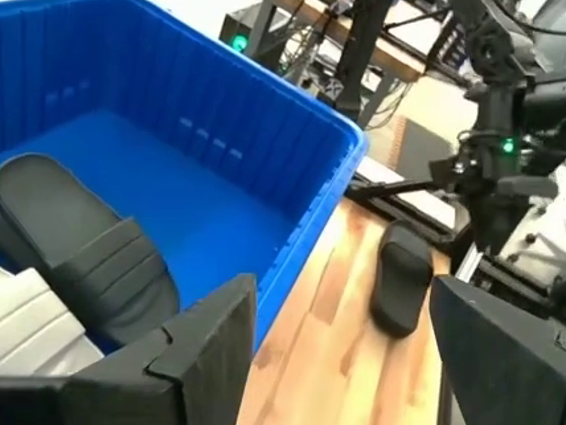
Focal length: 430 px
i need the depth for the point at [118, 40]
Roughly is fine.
It's roughly 26 in from the lens.

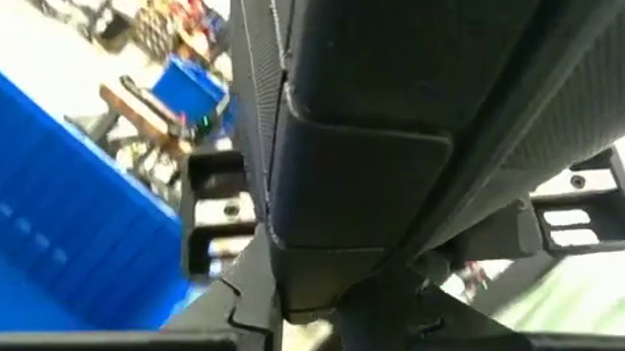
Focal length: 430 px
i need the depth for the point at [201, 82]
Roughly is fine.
It's roughly 81 in from the lens.

